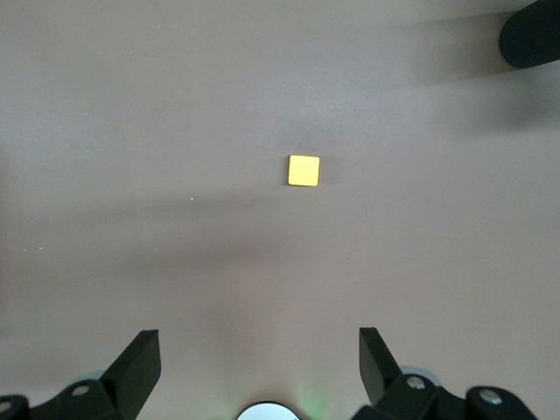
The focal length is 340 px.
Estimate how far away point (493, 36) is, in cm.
57.8
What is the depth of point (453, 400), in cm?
10.3
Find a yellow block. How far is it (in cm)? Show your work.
Position in the image: (303, 170)
Opposite edges: (302, 186), (304, 154)
Apparent span = sqrt((304 - 302)**2 + (186 - 154)**2) = 32 px
Physical span ~ 5.3 cm
Depth = focal length * physical span / apparent span = 340 * 5.3 / 32 = 56.3 cm
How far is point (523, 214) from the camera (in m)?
0.64
